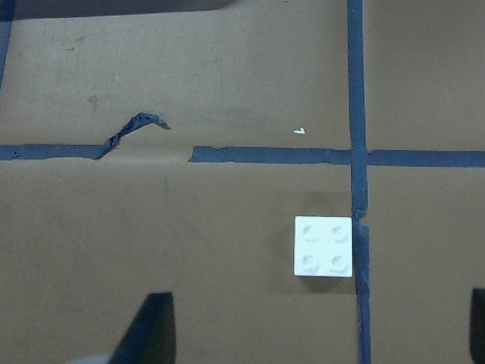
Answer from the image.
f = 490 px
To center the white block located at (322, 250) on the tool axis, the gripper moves 0.9 centimeters to the right and 2.2 centimeters down.
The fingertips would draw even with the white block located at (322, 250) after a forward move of 10.6 centimeters.
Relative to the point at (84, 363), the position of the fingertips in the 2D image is higher.
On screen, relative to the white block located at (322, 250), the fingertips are lower.
